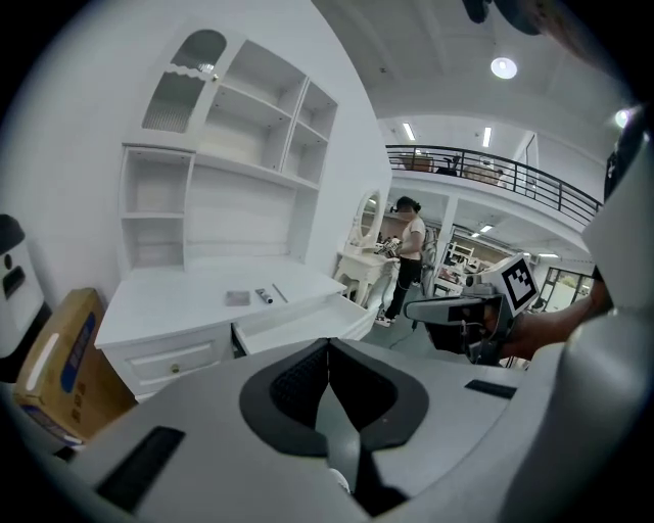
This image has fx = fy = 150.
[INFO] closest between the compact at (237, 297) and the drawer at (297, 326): the compact
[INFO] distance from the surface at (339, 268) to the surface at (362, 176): 1103 millimeters
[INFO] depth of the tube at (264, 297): 545 millimeters
